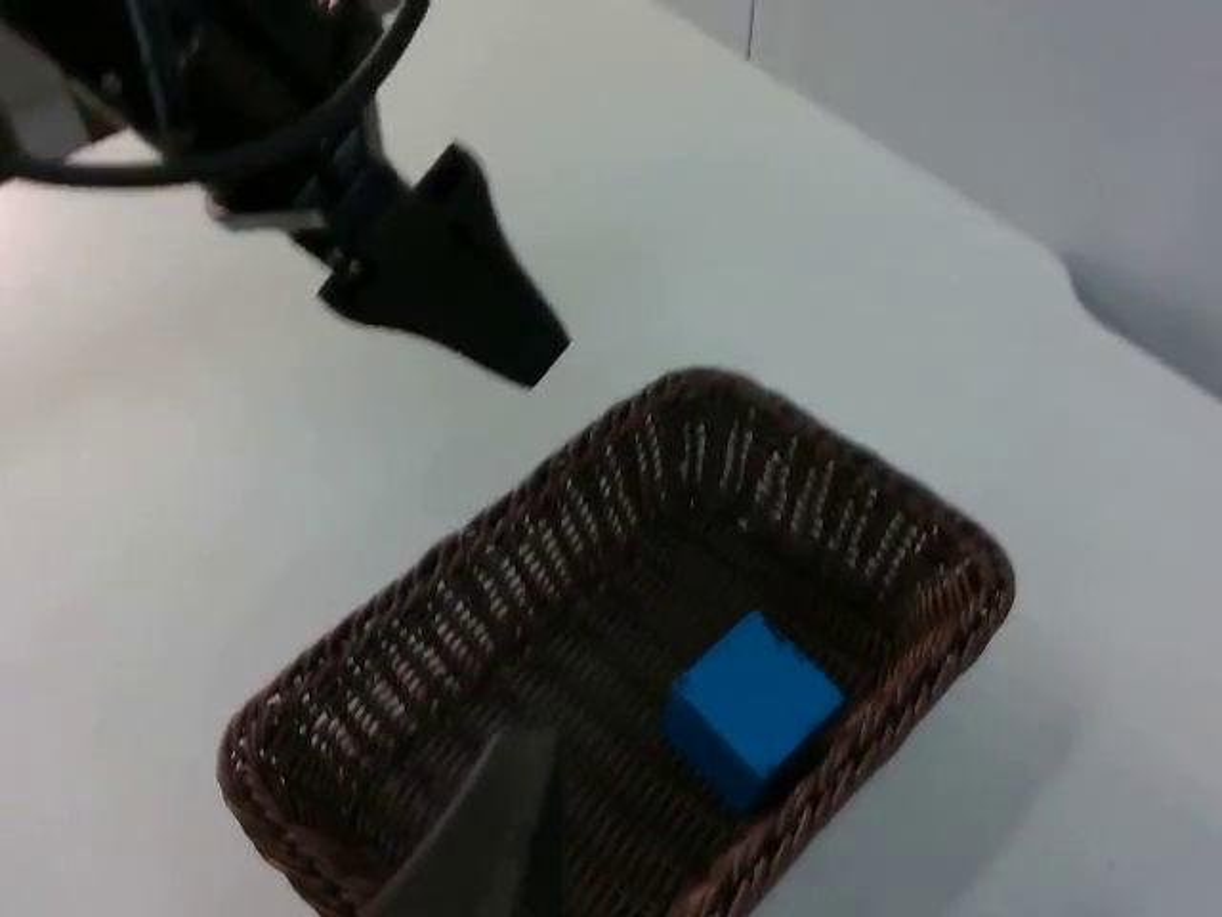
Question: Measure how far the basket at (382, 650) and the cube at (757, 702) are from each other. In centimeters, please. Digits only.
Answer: 15.4

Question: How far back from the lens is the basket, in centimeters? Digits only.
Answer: 48.0

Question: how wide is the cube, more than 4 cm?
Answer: Yes.

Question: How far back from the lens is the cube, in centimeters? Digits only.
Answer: 45.2

